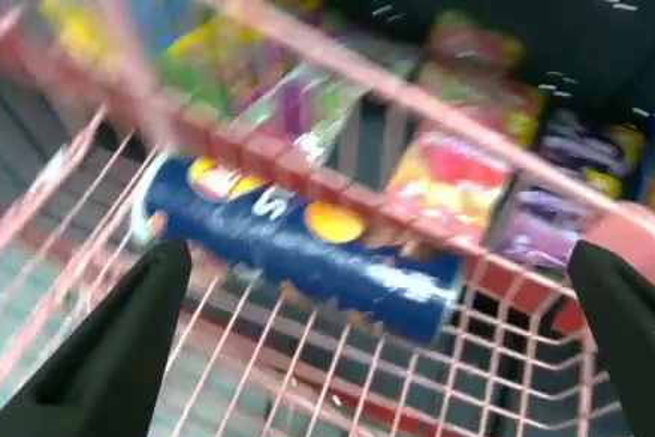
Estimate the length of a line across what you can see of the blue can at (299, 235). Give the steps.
Real span ≈ 5.6 cm
Edge pixels: (281, 286), (311, 203)
Span in pixels = √((311 - 281)² + (286 - 203)²) = 88 px
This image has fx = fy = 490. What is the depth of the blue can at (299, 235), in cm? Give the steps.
Depth = focal length · real span / span in pixels = 490 · 5.6 / 88 = 31.2 cm
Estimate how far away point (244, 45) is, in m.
0.535
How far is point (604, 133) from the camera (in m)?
0.595
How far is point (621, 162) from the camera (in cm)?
57.3
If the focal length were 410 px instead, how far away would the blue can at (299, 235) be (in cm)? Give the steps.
Depth = focal length · real span / span in pixels = 410 · 5.6 / 88 = 26.1 cm
